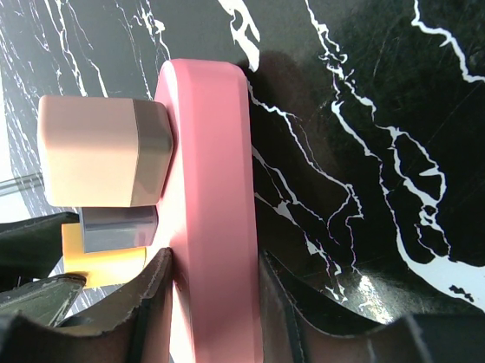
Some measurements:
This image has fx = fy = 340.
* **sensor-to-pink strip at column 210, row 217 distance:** 13 cm.
